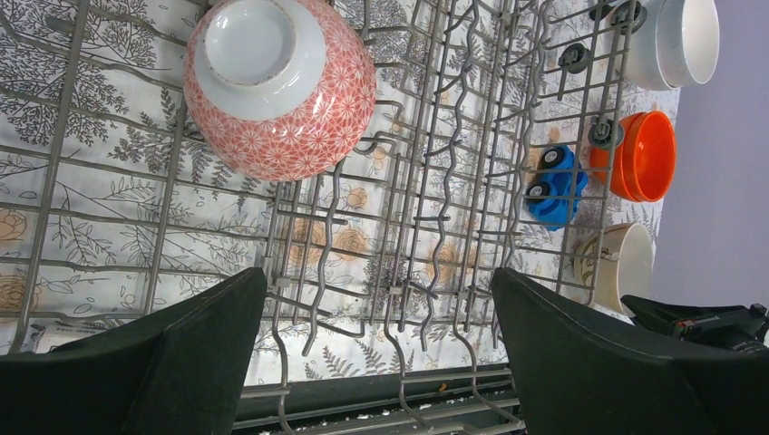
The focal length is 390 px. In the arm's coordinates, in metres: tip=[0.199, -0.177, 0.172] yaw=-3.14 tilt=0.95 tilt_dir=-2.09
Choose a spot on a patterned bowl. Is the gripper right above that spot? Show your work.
Patterned bowl: at (281, 76)
Spot straight below the gripper: (254, 230)
Error right in the image: about -0.012 m, after correcting for the viewing angle (in raw pixels, the point is right of the landing spot)
Error up in the image: about 0.086 m
Image right, in the arm's axes = (cos(yaw), sin(yaw)) = (cos(-3.14), sin(-3.14)) = (-1.000, -0.002)
Image up, in the arm's axes = (-sin(yaw), cos(yaw)) = (0.002, -1.000)
Move = error right * image right + error up * image up = -0.012 * (-1.000, -0.002) + 0.086 * (0.002, -1.000) = (0.012, -0.086) m
Goal = tip + move = (0.199, -0.177) + (0.012, -0.086) = (0.211, -0.263) m
Length of the move = sqrt(0.012^2 + (-0.086)^2) = 0.087 m
Lined up (within 0.02 m)? 0.087 >= 0.02, so no
